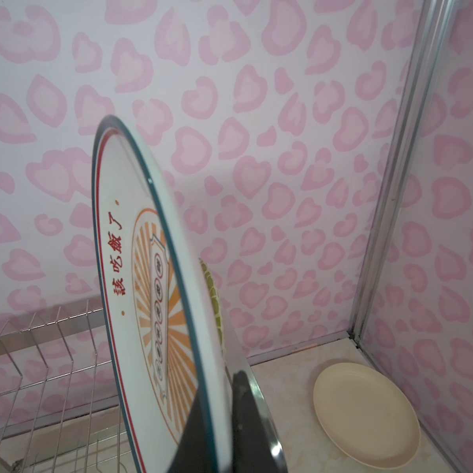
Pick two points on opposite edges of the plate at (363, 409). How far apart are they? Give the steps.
True span ≈ 18.1 cm
Opposite edges: (336, 445), (396, 386)
Span in pixels = √((396 - 336)² + (445 - 386)²) = 84 px
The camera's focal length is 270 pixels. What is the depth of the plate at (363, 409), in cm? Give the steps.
Depth = focal length × true span / span in pixels = 270 × 18.1 / 84 = 58.2 cm
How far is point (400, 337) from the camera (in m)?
0.627
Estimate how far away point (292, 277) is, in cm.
62.6
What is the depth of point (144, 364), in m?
0.189
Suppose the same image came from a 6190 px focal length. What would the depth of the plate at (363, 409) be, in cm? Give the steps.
Depth = focal length × true span / span in pixels = 6190 × 18.1 / 84 = 1333.8 cm
